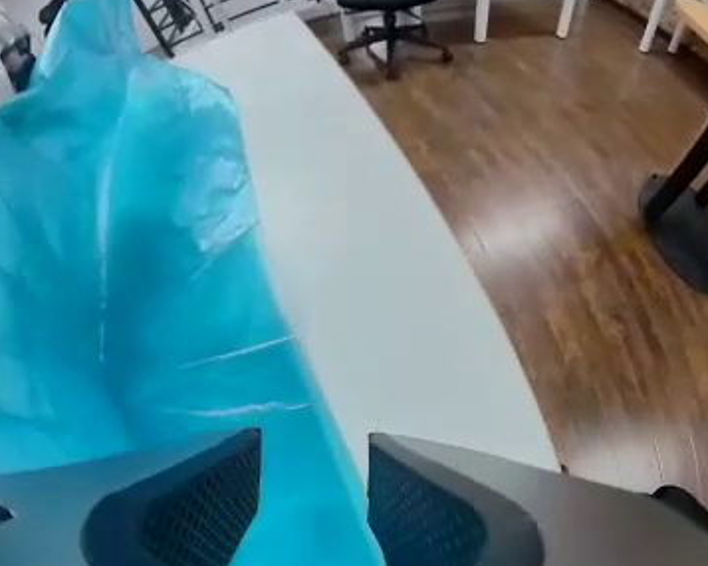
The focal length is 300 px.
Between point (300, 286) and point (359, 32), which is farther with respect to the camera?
point (359, 32)

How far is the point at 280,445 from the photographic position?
0.129 m

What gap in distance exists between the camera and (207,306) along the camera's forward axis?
164mm

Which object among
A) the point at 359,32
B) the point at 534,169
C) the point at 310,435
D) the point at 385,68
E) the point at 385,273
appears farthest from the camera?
the point at 359,32

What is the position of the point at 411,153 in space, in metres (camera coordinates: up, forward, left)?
(0.553, 1.234, -0.255)

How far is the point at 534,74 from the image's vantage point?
4.579 feet

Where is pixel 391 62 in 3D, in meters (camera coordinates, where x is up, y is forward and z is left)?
(1.222, 1.457, -0.235)

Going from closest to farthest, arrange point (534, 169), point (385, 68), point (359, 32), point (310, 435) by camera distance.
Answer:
1. point (310, 435)
2. point (534, 169)
3. point (385, 68)
4. point (359, 32)

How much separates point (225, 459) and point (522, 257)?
43.43 inches

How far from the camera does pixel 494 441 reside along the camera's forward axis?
4.69 inches

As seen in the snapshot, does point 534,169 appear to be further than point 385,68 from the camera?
No

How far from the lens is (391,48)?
57.34 inches

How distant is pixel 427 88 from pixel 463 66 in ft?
1.087

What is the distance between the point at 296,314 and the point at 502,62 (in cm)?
207.8

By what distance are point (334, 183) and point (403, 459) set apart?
0.163m

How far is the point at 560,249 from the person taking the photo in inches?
38.19

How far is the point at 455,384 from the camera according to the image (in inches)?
5.19

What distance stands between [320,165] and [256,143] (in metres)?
0.066

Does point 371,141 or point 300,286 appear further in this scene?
point 371,141

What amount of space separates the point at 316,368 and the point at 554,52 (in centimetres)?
242.7

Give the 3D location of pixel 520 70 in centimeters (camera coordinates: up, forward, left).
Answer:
(120.7, 142.3, -98.5)

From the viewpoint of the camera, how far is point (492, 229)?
1.037 m

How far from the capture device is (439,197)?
1125mm
